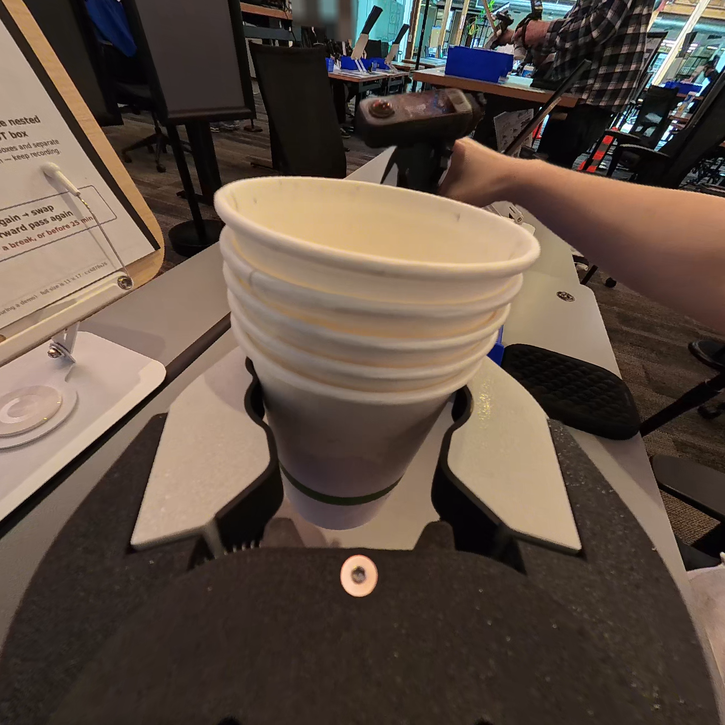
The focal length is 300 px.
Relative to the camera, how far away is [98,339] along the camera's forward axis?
39.8cm

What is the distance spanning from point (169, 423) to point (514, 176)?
38.6 cm

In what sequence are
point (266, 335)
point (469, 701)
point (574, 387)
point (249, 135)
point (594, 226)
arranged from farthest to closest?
point (249, 135) > point (574, 387) > point (594, 226) > point (266, 335) > point (469, 701)

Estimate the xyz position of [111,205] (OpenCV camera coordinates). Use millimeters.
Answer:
(-224, -140, 271)

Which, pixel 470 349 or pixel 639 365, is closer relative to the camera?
pixel 470 349

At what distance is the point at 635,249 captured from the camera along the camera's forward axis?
0.969 feet

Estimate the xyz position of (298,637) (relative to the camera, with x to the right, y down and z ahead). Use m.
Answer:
(-0.009, 0.039, 0.043)

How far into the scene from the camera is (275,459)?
0.073 meters

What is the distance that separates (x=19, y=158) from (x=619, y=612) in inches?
15.18

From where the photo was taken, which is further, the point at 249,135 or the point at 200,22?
the point at 249,135

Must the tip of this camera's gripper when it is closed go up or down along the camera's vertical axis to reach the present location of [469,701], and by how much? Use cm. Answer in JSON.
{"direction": "down", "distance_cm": 5.0}

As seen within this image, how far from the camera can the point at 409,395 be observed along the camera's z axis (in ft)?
0.259

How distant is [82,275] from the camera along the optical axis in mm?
251

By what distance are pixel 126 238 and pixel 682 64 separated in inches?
275.16

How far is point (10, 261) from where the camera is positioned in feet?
0.709

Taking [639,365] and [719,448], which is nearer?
[719,448]

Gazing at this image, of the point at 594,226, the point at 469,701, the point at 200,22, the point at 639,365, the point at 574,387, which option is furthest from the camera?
the point at 639,365

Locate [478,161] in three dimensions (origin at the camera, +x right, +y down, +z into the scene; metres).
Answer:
(0.125, -0.216, 0.326)

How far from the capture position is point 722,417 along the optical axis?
1429mm

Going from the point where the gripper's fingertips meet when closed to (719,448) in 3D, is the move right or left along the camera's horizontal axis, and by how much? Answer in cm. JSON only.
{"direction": "right", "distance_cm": 151.5}

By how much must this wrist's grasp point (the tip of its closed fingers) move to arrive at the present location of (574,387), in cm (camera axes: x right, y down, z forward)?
(29.6, 4.2, 27.8)

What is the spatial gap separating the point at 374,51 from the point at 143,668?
609.7 centimetres

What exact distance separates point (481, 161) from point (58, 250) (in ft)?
1.304

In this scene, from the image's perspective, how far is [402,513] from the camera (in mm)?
299

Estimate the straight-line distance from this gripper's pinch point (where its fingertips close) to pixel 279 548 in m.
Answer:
0.099

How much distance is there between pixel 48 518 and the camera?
0.261m

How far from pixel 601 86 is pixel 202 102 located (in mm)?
1966
